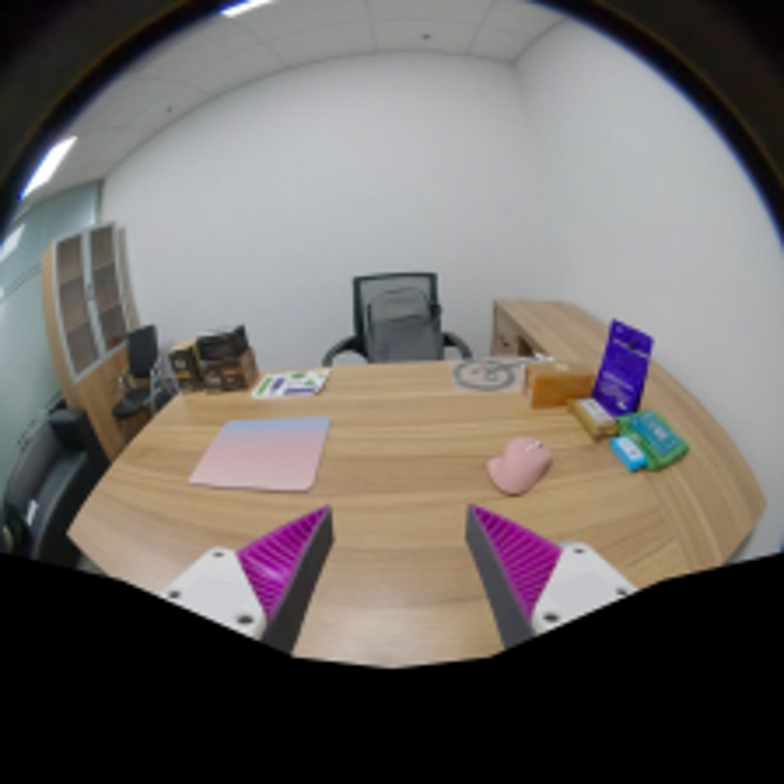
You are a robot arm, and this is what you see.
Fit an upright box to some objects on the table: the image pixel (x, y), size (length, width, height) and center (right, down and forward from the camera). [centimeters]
1. pink computer mouse: [526, 460]; [10.0, 7.1, 3.8]; [20.2, 11.5, 43.4] cm

